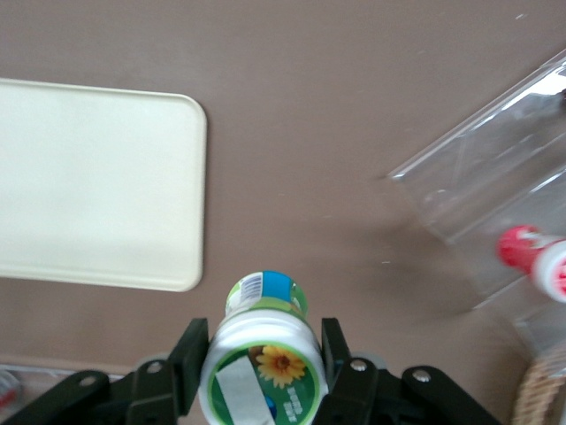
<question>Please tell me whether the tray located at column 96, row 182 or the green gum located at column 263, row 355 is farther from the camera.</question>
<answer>the tray</answer>
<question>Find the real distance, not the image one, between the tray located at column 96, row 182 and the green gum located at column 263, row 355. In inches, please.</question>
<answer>16.6 inches</answer>
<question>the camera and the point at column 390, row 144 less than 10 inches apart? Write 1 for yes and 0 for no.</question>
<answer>0</answer>
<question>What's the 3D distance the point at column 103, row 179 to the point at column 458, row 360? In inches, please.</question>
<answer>22.7 inches</answer>
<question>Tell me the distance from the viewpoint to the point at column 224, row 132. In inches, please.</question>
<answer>17.6 inches</answer>
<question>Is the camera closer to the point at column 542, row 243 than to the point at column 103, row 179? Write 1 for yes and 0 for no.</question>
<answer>1</answer>
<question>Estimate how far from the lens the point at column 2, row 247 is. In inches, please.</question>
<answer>18.9 inches</answer>
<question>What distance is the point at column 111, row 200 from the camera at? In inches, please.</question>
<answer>18.3 inches</answer>
